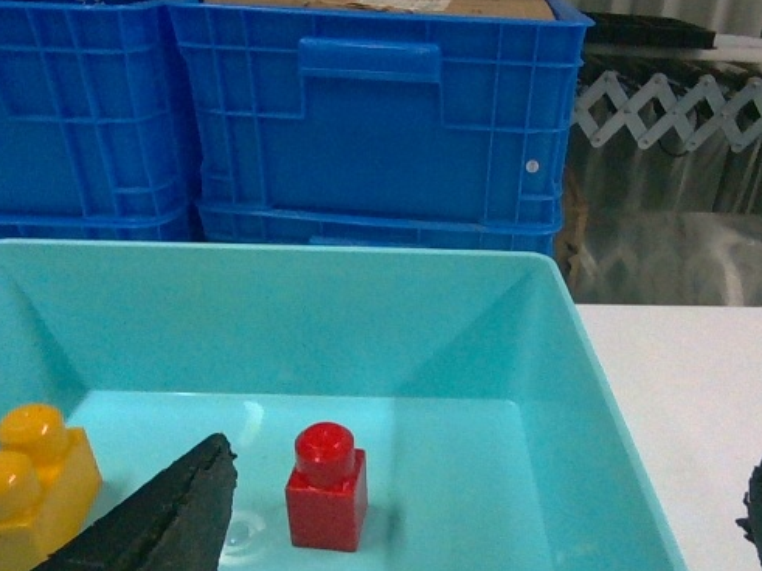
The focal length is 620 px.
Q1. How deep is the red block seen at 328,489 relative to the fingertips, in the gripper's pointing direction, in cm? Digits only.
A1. 11.9

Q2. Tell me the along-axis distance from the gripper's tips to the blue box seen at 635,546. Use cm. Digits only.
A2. 5.5

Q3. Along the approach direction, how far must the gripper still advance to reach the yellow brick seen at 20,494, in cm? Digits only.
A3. 9.9

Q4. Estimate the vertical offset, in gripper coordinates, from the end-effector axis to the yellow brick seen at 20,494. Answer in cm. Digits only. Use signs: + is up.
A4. -11.3

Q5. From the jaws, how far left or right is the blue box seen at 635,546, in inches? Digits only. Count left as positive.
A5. -2.0

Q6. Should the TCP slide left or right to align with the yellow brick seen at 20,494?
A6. left

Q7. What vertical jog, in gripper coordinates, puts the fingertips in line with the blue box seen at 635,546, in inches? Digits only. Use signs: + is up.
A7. -3.4

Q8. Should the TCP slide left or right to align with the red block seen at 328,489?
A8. left

